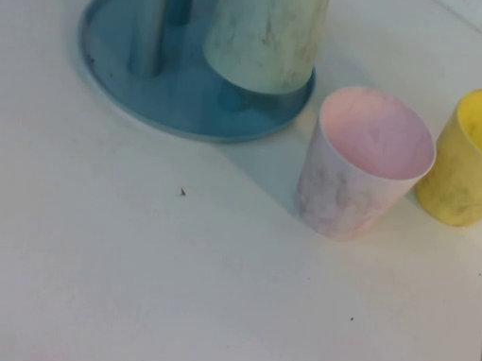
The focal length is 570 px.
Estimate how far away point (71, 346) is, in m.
0.304
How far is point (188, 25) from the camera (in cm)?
48.6
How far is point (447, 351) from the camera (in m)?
0.376
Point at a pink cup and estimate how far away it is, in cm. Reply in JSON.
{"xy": [354, 180], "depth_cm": 33.8}
